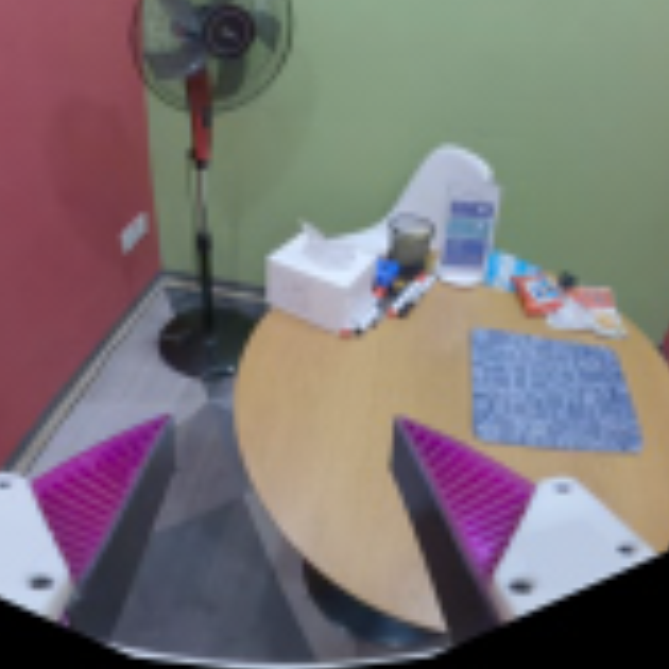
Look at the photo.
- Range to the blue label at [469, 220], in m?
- The blue label at [469, 220] has a depth from the camera of 0.827 metres.
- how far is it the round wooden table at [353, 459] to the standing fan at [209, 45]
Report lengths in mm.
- The actual distance between the round wooden table at [353, 459] and the standing fan at [209, 45] is close to 932 millimetres.
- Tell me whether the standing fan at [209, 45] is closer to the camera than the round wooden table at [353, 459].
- No
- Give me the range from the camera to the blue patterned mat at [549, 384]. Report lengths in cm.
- From the viewpoint of this photo, the blue patterned mat at [549, 384] is 69.1 centimetres away.
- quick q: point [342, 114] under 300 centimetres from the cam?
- Yes
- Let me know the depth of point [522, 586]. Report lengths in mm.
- In this image, the depth of point [522, 586] is roughly 76 millimetres.
